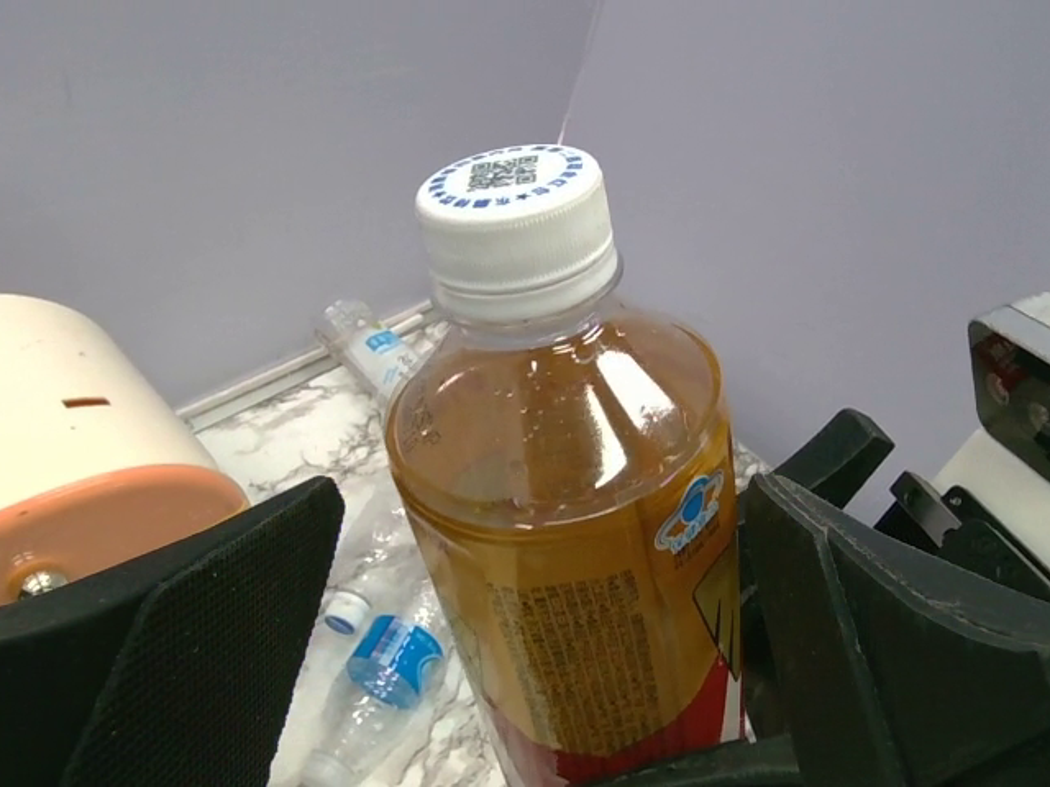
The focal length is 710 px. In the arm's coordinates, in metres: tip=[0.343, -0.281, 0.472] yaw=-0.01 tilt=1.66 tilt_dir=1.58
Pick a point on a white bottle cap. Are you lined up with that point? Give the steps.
White bottle cap: pixel (514, 204)
Where the gripper would land if lowered straight down: (541, 490)
Error right in the picture ≈ -0.018 m
Error up in the picture ≈ 0.001 m
Picture right, in the arm's axes = (cos(yaw), sin(yaw)) = (cos(-0.01), sin(-0.01)) = (1.000, -0.010)
Picture up, in the arm's axes = (-sin(yaw), cos(yaw)) = (0.010, 1.000)
Move = error right × picture right + error up × picture up = -0.018 × (1.000, -0.010) + 0.001 × (0.010, 1.000) = (-0.018, 0.001) m
Target = tip + move = (0.343, -0.281) + (-0.018, 0.001) = (0.325, -0.280) m
Distance to move = √((-0.018)² + 0.001²) = 0.018 m
Lined up (within 0.02 m)? 0.018 < 0.02, so yes
